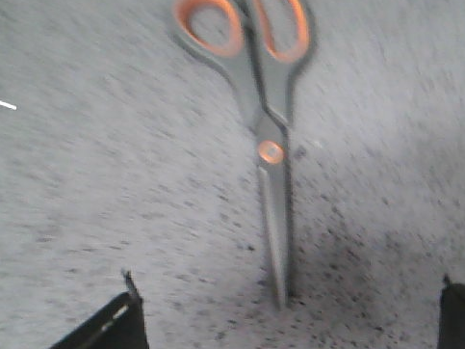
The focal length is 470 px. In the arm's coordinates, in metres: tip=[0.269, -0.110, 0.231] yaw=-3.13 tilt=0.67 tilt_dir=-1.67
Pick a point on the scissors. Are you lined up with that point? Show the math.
Scissors: pixel (259, 70)
Going straight down, the gripper lands at: (275, 332)
Gap right in the picture ≈ -0.006 m
Gap up in the picture ≈ 0.139 m
Picture right, in the arm's axes = (cos(yaw), sin(yaw)) = (cos(-3.13), sin(-3.13)) = (-1.000, -0.012)
Picture up, in the arm's axes = (-sin(yaw), cos(yaw)) = (0.012, -1.000)
Move = gap right × picture right + gap up × picture up = -0.006 × (-1.000, -0.012) + 0.139 × (0.012, -1.000) = (0.008, -0.139) m
Goal = tip + move = (0.269, -0.110) + (0.008, -0.139) = (0.277, -0.249) m
Length of the move = √(0.008² + (-0.139)²) = 0.139 m
Lined up (within 0.02 m)? 0.139 ≥ 0.02, so no
